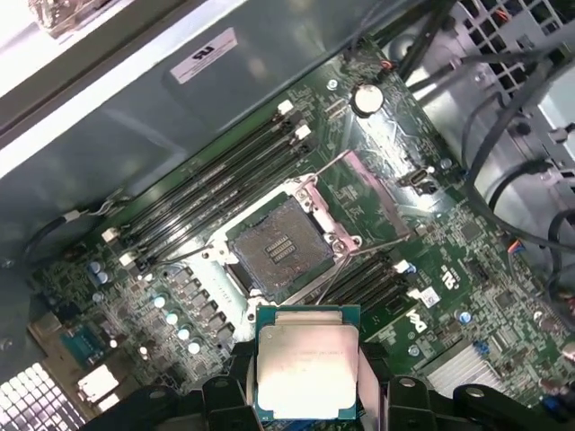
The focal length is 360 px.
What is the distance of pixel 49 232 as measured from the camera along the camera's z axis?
203mm

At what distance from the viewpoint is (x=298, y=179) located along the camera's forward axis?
0.256 metres

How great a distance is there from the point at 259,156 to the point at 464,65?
0.570 feet

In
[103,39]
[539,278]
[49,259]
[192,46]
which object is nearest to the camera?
[103,39]

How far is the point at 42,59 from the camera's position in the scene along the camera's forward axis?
0.268m

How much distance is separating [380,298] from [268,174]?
0.399ft

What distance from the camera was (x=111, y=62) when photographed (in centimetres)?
10.8

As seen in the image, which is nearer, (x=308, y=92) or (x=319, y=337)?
(x=319, y=337)

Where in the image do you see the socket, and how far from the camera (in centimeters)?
(279, 247), 25.8 centimeters

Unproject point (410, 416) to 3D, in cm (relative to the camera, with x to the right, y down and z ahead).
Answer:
(3.1, 5.0, 9.0)

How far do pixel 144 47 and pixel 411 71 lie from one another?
21.8cm

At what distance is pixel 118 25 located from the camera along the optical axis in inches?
4.24

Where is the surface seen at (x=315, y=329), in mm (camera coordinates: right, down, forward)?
(12, 46, 147)

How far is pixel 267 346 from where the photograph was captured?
14.4cm

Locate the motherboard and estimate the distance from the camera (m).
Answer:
(449, 270), 0.265 m

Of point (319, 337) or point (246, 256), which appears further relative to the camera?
point (246, 256)

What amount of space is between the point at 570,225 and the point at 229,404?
1.013 ft

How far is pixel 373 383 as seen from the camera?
4.59 inches

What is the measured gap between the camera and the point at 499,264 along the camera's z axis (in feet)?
0.870
